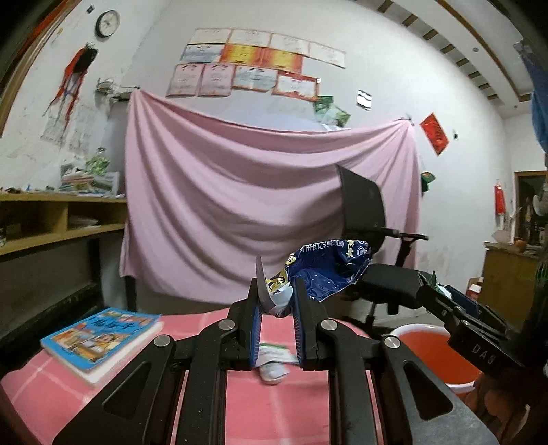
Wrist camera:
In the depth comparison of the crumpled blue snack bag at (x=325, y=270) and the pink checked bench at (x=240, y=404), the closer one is the crumpled blue snack bag.
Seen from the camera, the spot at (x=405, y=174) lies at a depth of 1192 millimetres.
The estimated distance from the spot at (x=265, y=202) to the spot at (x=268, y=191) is 64 millimetres.
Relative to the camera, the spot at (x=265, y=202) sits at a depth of 1063 millimetres.
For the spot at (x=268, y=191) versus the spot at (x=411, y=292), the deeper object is the spot at (x=268, y=191).
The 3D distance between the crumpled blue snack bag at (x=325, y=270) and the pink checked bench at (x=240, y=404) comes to 181 millimetres.
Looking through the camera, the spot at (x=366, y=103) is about 1163 millimetres away.
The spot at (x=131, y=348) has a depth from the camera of 210 millimetres.
